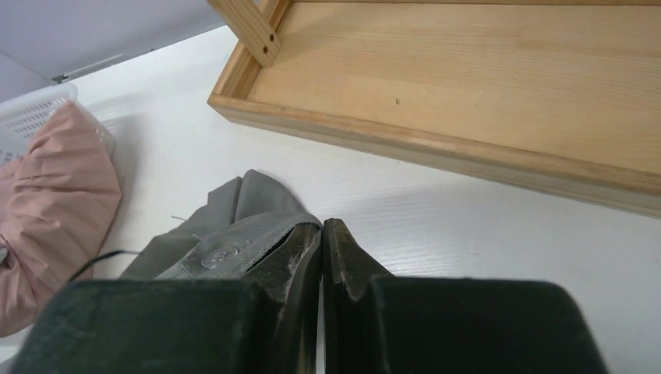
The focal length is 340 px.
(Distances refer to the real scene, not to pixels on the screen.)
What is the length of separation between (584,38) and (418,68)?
6.70 inches

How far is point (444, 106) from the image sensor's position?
1.246 ft

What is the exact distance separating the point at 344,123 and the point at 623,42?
29.2 centimetres

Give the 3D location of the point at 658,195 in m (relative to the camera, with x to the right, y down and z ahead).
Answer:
(0.251, 0.007, 0.253)

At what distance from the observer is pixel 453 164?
1.106 ft

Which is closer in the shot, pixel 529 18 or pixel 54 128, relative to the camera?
pixel 529 18

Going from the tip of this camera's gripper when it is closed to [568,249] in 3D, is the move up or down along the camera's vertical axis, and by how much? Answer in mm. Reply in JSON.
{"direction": "down", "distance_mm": 39}

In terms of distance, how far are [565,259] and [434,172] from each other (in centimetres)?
14.1

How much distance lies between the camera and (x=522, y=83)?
357 mm

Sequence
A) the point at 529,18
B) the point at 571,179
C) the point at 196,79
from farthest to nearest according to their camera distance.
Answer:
the point at 196,79
the point at 529,18
the point at 571,179

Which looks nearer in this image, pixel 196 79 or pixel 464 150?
pixel 464 150

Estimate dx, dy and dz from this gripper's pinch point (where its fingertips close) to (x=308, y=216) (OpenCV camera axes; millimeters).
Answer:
(-20, 17, 240)

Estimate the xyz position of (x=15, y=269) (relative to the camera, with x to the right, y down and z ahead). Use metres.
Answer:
(-0.356, 0.097, 0.380)

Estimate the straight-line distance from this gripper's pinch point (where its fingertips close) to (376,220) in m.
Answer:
0.226

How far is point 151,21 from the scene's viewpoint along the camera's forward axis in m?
0.624

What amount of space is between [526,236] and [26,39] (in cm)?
91.3

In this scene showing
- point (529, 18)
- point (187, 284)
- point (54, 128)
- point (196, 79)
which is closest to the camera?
point (187, 284)

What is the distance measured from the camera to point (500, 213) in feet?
1.070

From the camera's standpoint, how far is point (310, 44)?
0.488 meters

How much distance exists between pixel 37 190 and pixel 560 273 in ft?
1.920

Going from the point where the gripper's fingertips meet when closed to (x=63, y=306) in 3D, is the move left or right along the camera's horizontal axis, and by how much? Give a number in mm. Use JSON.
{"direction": "left", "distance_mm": 23}

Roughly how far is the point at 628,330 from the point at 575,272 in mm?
52

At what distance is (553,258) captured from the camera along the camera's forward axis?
0.977 ft

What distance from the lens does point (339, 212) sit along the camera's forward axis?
0.386 m

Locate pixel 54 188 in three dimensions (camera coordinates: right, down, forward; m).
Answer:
(-0.352, 0.005, 0.429)

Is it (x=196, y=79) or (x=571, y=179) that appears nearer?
(x=571, y=179)

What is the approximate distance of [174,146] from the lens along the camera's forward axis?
522 millimetres
